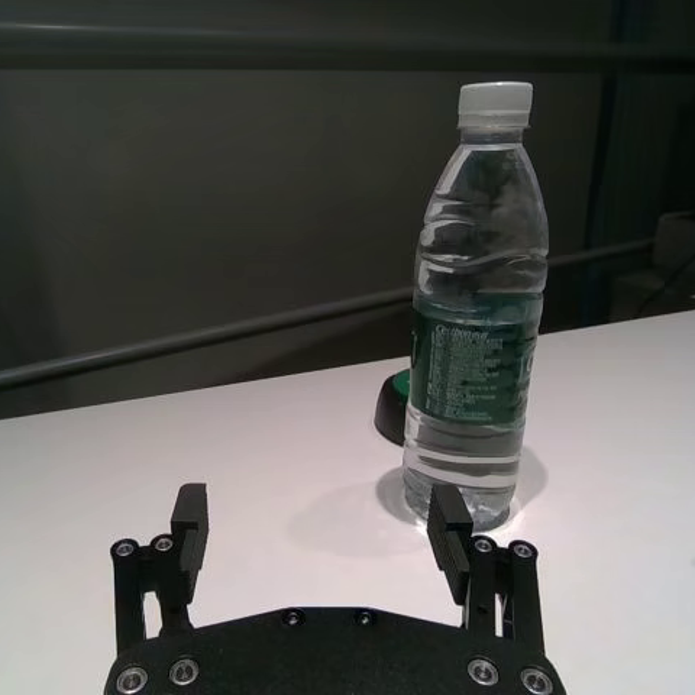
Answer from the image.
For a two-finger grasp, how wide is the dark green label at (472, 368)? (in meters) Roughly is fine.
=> 0.06 m
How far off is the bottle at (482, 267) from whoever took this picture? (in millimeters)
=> 265 mm
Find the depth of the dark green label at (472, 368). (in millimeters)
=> 276 mm
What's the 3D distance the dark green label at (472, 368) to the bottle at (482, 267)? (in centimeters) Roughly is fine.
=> 5 cm
